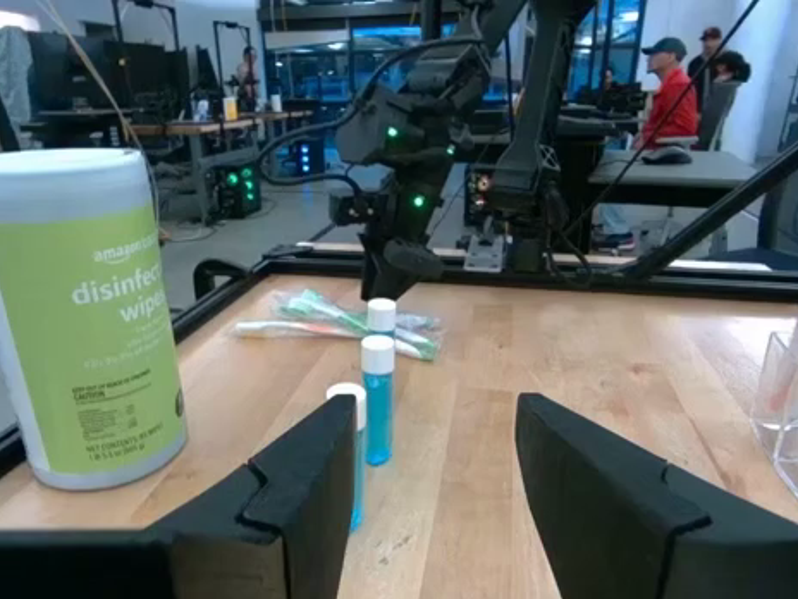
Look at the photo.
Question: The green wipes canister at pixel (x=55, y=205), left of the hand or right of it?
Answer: left

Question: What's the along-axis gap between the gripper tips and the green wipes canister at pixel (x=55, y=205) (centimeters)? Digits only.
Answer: 22

